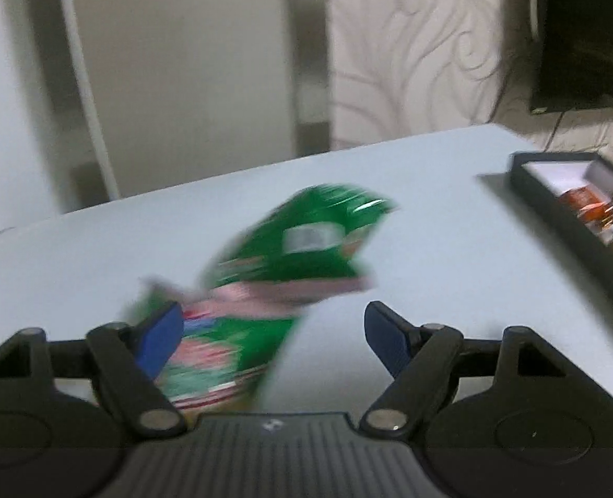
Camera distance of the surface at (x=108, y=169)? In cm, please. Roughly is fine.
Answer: About 47 cm from the camera.
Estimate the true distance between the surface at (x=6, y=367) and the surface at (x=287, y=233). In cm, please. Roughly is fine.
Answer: Looks like 20 cm.
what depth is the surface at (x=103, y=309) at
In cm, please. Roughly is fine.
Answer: I'd estimate 28 cm.
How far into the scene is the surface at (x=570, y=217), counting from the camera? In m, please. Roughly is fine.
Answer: The depth is 0.31 m.
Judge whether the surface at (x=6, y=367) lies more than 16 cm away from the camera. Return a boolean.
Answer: false
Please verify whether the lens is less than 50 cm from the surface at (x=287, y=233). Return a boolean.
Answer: true
